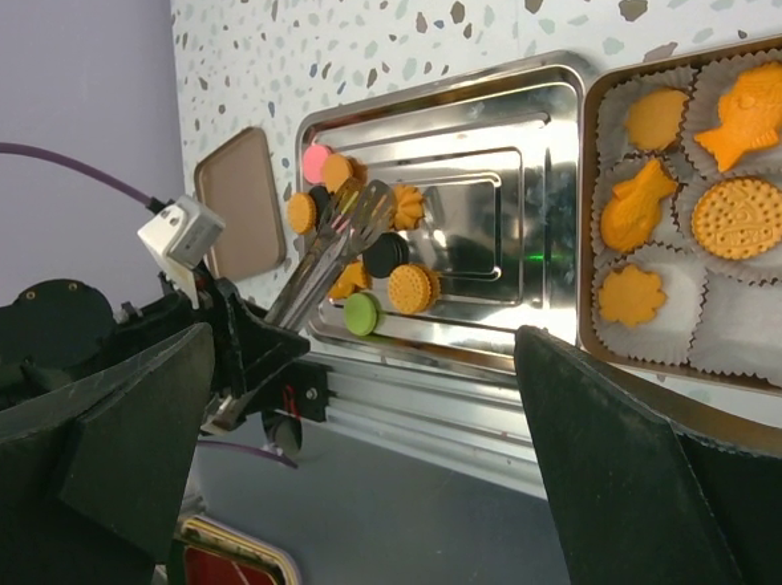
Determine the axial distance between the fingertips and the round orange cookie seen at (736, 220). No need to be exact. -> about 14 cm
how much left or right till im lined up with the round orange cookie seen at (736, 220)
No need to be exact. -> 22 cm to the right
How far should the end effector advance along its axis to be level with the steel tray seen at (485, 139)? No need to be exact. -> about 29 cm
Exercise: find the lateral displacement from the fingertips to the steel tray seen at (485, 139). No need to be exact. -> 10 cm to the right
